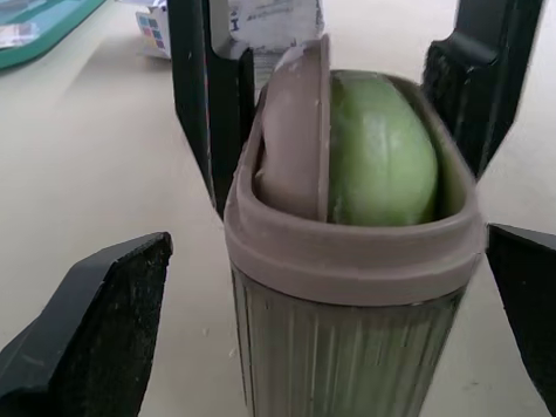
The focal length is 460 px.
**Find the distance between the point at (388, 233) and the camera.**
About 0.064 metres.

**Is the separation between the tilted lid @ (295, 125) and the camera under 0.04 metres?**
No.

**In three-dimensional space, how far apart are the soap case @ (349, 373) and the tilted lid @ (295, 125)?**
About 0.043 metres.

**From the camera's point of view, is the point at (267, 223) or the point at (199, 25) farther away?**
The point at (199, 25).

**Is the point at (118, 62) further back in the scene than the point at (413, 388)?**
Yes.

